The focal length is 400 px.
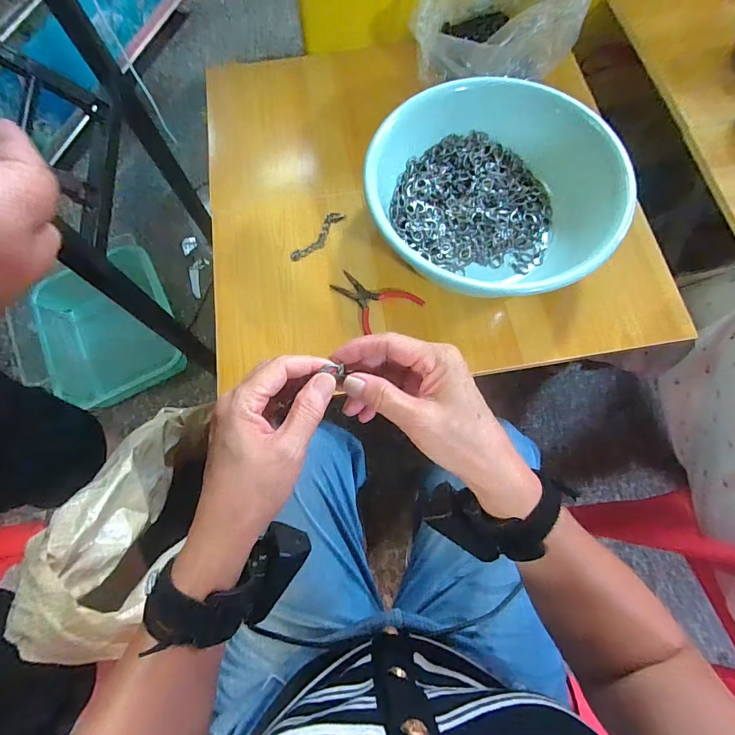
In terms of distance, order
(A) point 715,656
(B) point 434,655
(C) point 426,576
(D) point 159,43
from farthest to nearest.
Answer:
(D) point 159,43 > (A) point 715,656 > (C) point 426,576 > (B) point 434,655

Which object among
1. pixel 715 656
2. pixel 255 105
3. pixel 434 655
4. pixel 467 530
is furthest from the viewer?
pixel 715 656

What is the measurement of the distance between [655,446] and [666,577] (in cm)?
27.4

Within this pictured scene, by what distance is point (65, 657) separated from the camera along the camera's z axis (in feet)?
1.225

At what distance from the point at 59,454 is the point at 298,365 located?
0.498 meters

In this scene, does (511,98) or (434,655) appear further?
(511,98)

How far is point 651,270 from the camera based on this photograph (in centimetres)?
51.6

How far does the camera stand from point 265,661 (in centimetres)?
42.5

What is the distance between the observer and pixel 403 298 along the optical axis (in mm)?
512

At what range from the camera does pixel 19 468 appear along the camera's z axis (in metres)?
0.482

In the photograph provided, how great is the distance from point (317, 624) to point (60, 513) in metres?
0.332

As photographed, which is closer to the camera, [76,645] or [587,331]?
[76,645]

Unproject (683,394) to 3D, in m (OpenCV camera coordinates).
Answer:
(0.477, 0.040, 0.601)

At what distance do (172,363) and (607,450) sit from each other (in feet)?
3.429

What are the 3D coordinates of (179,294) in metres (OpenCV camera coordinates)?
(-0.541, -0.209, 1.144)

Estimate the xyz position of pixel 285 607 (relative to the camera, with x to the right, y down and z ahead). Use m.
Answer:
(-0.086, 0.252, 0.418)

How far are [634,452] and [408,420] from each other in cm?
91.3

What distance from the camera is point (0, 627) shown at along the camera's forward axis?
381 millimetres

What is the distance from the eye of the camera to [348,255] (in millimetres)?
537

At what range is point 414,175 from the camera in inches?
21.62

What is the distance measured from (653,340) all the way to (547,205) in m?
0.223

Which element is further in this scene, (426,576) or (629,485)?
(629,485)

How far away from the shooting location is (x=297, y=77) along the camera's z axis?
0.645m
